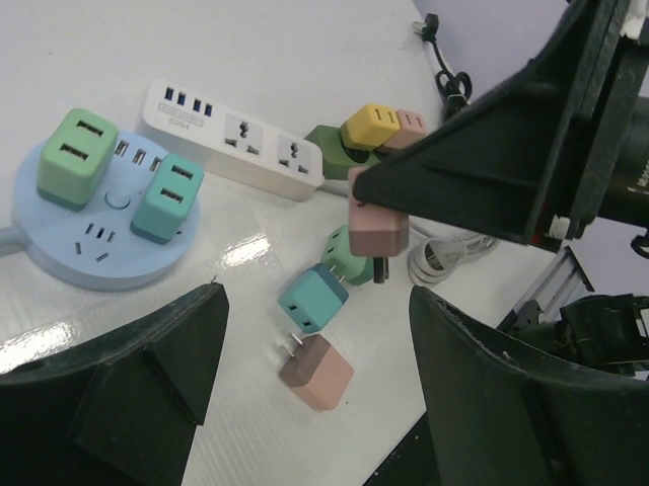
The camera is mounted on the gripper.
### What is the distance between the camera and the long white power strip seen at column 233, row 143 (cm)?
32.7 cm.

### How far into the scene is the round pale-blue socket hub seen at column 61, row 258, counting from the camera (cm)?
22.4 cm.

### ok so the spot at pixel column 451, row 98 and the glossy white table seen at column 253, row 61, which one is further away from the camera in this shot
The spot at pixel column 451, row 98.

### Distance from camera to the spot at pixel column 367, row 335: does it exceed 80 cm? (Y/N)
N.

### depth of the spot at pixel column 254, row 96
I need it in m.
0.393 m.

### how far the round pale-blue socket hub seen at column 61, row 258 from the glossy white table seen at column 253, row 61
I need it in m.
0.283 m.

